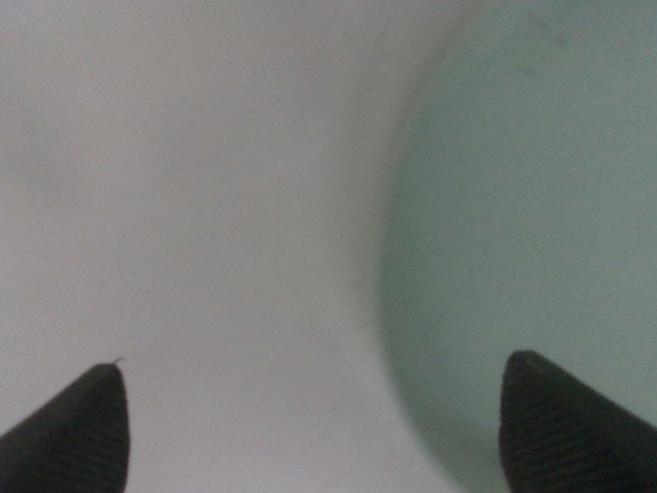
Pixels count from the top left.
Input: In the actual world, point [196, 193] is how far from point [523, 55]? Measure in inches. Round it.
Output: The distance is about 4 in.
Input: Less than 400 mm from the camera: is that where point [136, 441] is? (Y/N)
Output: Y
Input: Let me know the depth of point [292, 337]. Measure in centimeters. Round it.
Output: The camera is 18 cm from point [292, 337].
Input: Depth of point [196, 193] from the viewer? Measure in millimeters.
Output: About 168 mm.
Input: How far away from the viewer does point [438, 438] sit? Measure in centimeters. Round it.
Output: It's about 19 cm away.
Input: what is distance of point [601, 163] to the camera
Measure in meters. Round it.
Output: The camera is 0.19 m from point [601, 163].
